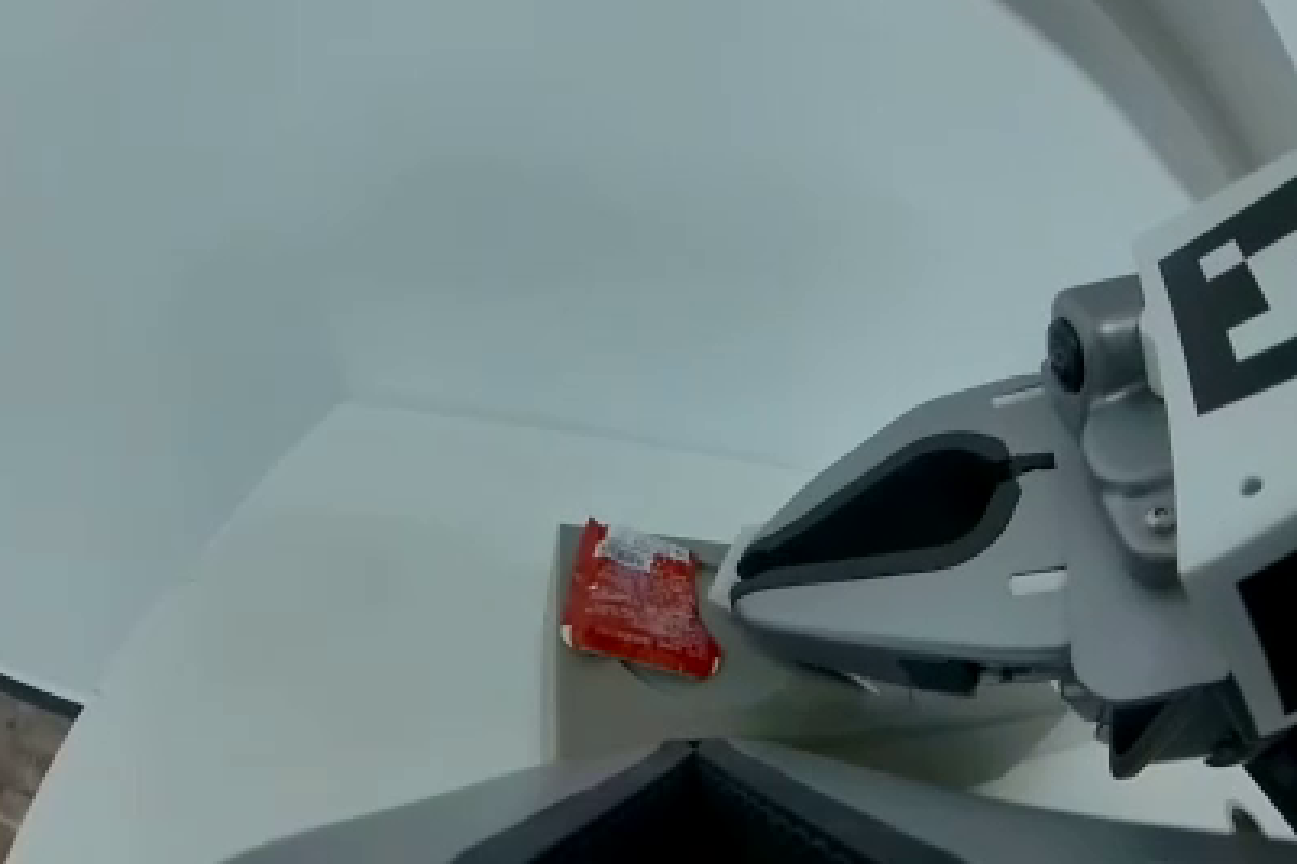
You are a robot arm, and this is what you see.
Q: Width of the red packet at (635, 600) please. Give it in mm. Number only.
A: 51
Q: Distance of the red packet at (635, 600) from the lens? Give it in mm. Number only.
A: 179
